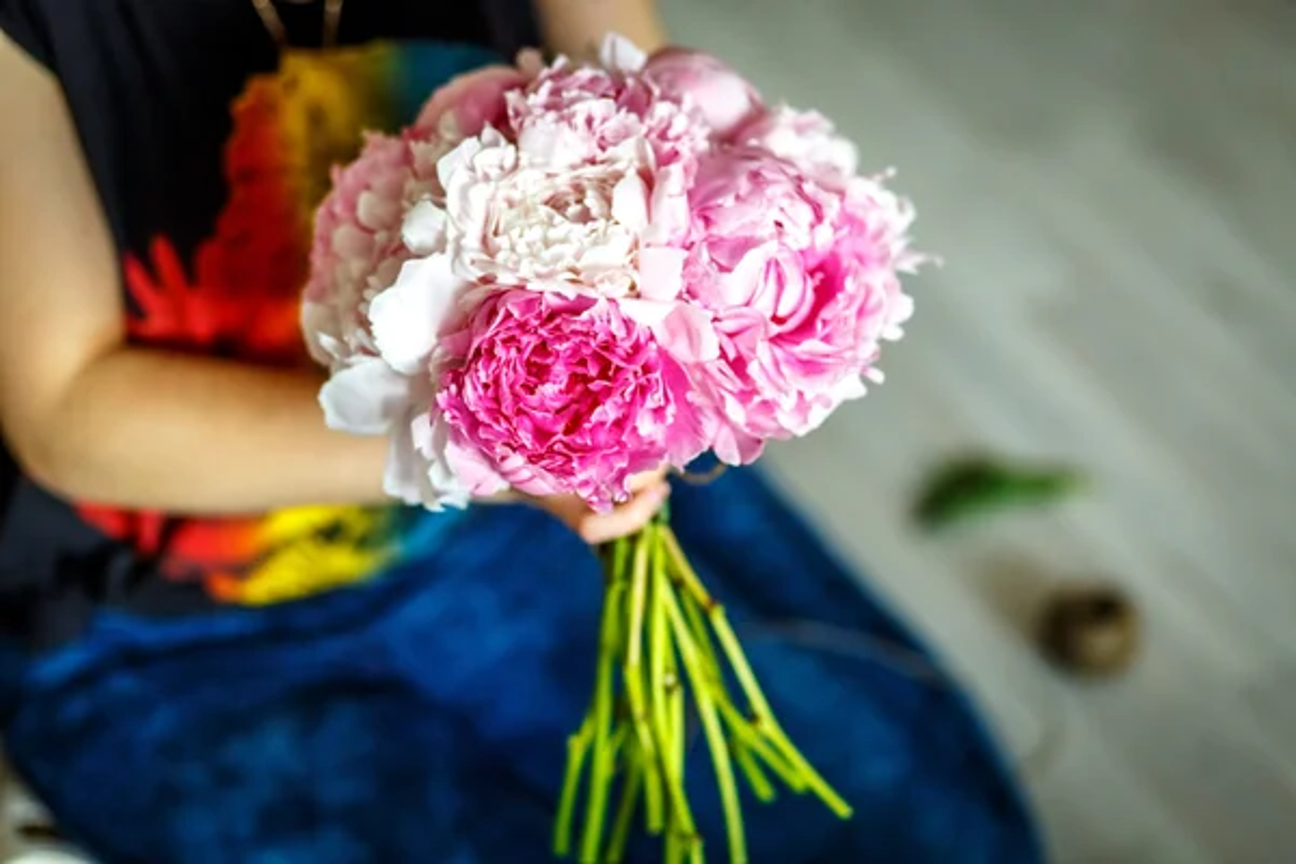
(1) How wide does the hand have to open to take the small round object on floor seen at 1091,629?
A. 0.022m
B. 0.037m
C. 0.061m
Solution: C
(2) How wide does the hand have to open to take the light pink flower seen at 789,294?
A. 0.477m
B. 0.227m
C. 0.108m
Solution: C
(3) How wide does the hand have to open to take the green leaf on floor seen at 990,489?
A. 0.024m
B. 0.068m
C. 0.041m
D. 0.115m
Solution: C
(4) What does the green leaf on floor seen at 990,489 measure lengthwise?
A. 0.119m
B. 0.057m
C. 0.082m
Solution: A
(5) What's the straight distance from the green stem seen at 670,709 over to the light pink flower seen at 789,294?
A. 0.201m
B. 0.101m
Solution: A
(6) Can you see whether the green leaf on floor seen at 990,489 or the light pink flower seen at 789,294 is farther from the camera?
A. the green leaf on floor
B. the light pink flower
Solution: A
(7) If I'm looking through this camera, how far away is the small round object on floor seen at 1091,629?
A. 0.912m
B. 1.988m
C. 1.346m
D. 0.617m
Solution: C
